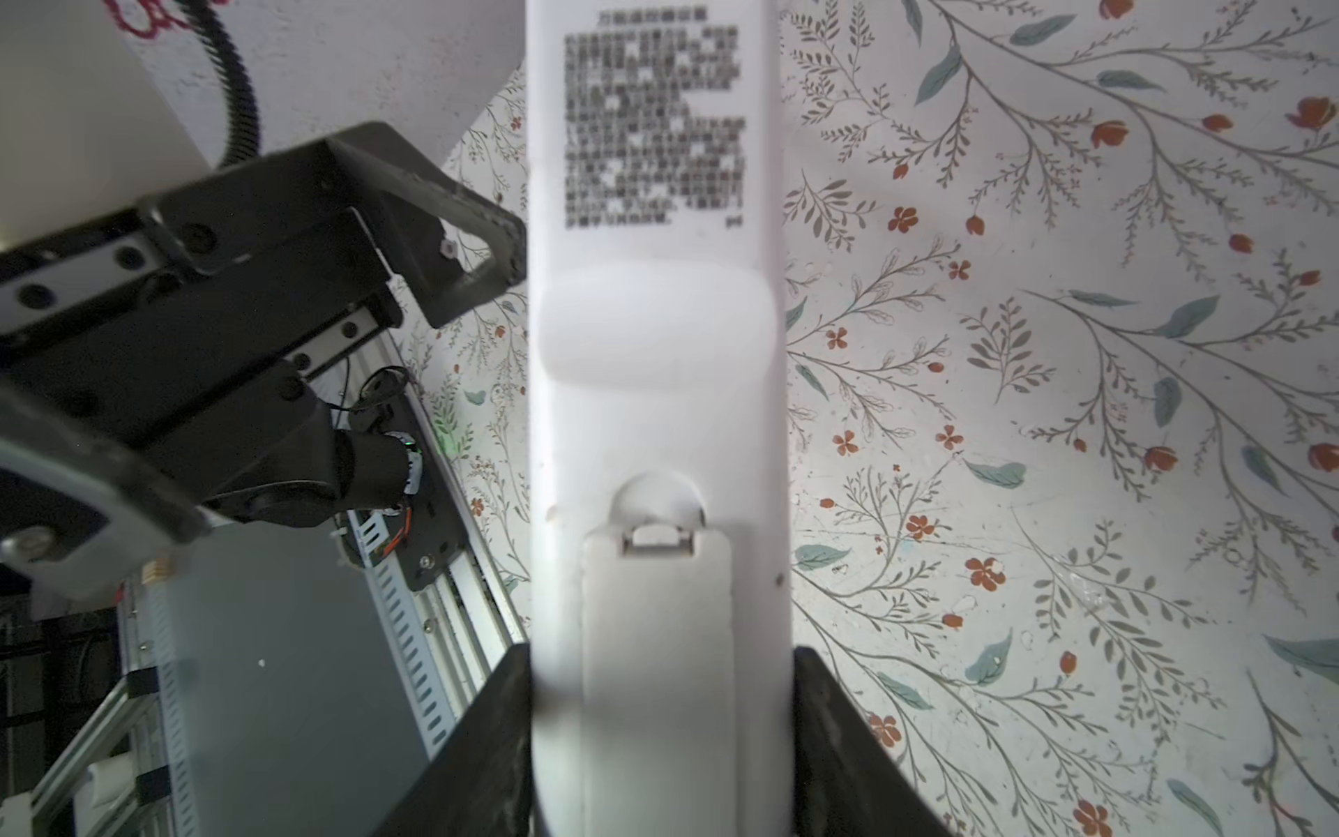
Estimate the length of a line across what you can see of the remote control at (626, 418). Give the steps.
Real size ≈ 4.4 cm
Edges: (529, 419), (785, 417)
Size in pixels = √((785 − 529)² + (419 − 417)²) = 256 px
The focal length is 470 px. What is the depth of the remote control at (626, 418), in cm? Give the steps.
Distance = focal length × real size ÷ size in pixels = 470 × 4.4 ÷ 256 = 8.1 cm
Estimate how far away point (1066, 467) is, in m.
0.239
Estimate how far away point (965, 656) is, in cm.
24.3
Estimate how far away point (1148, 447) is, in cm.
22.7
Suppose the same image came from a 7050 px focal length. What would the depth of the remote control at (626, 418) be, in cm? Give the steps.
Distance = focal length × real size ÷ size in pixels = 7050 × 4.4 ÷ 256 = 121.2 cm
